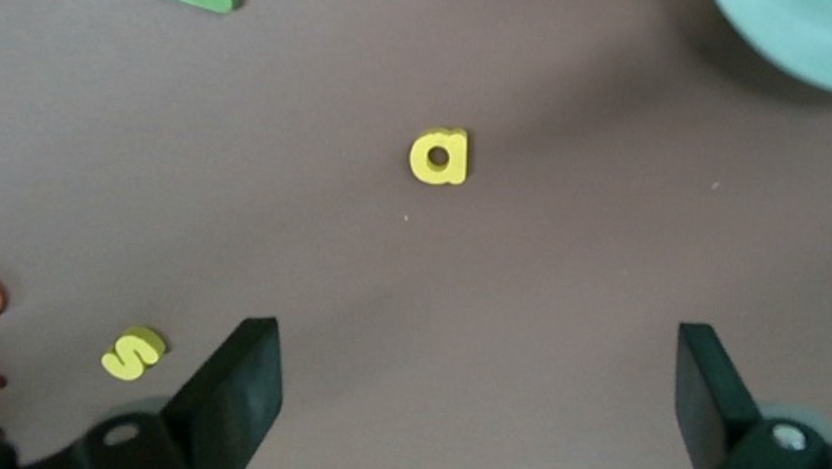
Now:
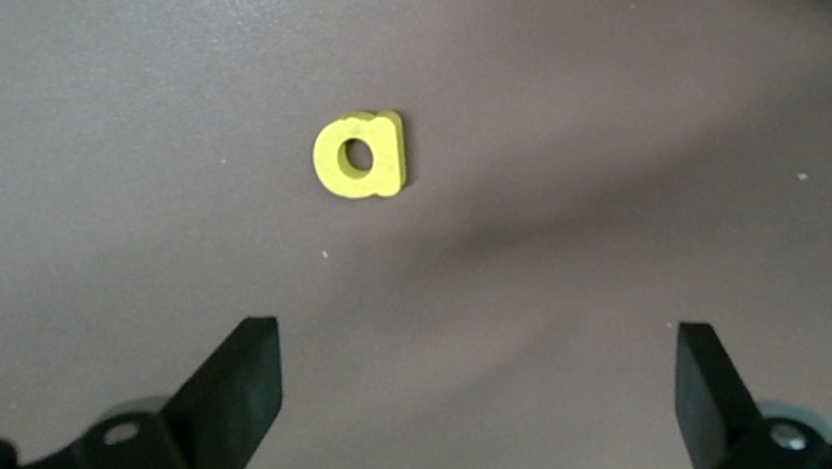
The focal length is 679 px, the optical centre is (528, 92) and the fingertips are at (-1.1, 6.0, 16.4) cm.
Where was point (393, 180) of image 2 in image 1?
[460, 174]
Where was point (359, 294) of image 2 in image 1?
[427, 249]
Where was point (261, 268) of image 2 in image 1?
[364, 226]
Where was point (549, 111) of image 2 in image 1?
[562, 135]
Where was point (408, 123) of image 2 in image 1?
[471, 138]
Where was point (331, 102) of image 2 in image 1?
[425, 121]
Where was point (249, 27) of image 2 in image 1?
[374, 68]
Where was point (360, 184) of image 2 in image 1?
[439, 175]
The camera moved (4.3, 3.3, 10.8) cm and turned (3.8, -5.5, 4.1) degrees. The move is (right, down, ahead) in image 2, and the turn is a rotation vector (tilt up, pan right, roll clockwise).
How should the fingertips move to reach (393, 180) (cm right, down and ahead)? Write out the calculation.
Match in image 1: (460, 174)
Lens distortion: small
Without the rotation = (460, 174) rotated by (-3.8, 5.5, -4.1) degrees = (533, 222)
Parallax in x = 533 - 393 = 140 px
Pixels from centre = 533 - 528 = 5 px
Depth = (focal length * move right - pixels from centre * move ahead) / parallax = (679 * 4.3 - 5 * 10.8) / 140 = (2919.7 - 54) / 140 = 2865.7 / 140 = 20.5 cm
Right of the camera = (x - centre x) * depth / focal length = (393 - 528) * 20.5 / 679 = -4.1 cm
Down from the camera = (y - centre y) * depth / focal length = (180 - 92) * 20.5 / 679 = 2.7 cm
Offset = (right, down, depth) - fingertips = (-4.1, 2.7, 20.5) - (-1.1, 6.0, 16.4) = (-3.0, -3.3, 4.1) cm
Between the fingers? no
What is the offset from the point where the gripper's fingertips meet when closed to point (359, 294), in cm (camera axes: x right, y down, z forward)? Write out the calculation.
Match in image 1: (427, 249)
Lens distortion: small
Without the rotation = (427, 249) rotated by (-3.8, 5.5, -4.1) degrees = (505, 300)
Parallax in x = 505 - 359 = 146 px
Pixels from centre = 505 - 528 = -23 px
Depth = (focal length * move right - pixels from centre * move ahead) / parallax = (679 * 4.3 - (-23) * 10.8) / 146 = (2919.7 - (-248.4)) / 146 = 3168.1 / 146 = 21.7 cm
Right of the camera = (x - centre x) * depth / focal length = (359 - 528) * 21.7 / 679 = -5.4 cm
Down from the camera = (y - centre y) * depth / focal length = (294 - 92) * 21.7 / 679 = 6.5 cm
Offset = (right, down, depth) - fingertips = (-5.4, 6.5, 21.7) - (-1.1, 6.0, 16.4) = (-4.3, 0.5, 5.3) cm
Between the fingers? no
